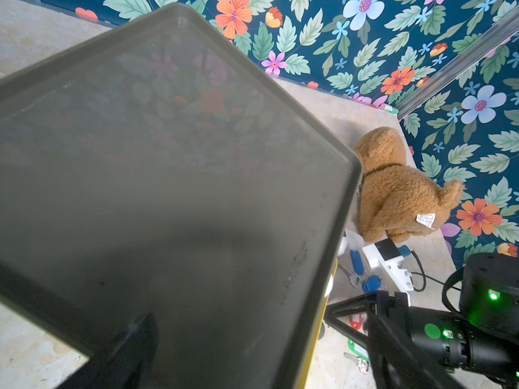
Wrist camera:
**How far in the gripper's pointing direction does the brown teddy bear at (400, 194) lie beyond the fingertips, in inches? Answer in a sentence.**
The fingertips would draw level with the brown teddy bear at (400, 194) after a forward move of 11.9 in.

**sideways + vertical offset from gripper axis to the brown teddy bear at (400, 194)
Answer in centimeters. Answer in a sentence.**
To line the gripper up with the brown teddy bear at (400, 194) in its own frame, it should move 24.7 cm to the right and 8.5 cm down.

